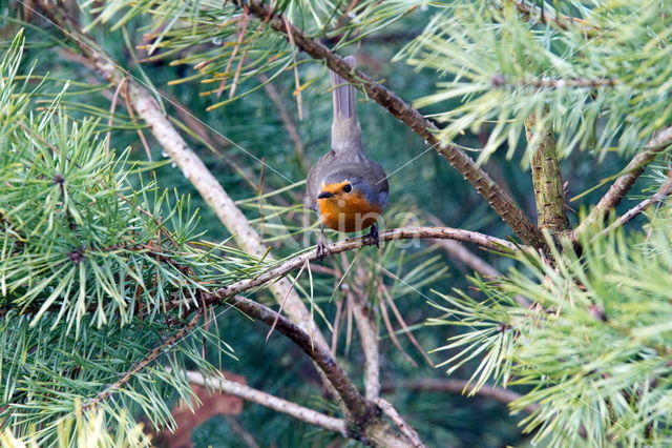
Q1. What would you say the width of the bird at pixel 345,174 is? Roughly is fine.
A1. It measures about 5 centimetres.

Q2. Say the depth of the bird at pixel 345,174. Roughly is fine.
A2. The camera is 71 centimetres from the bird at pixel 345,174.

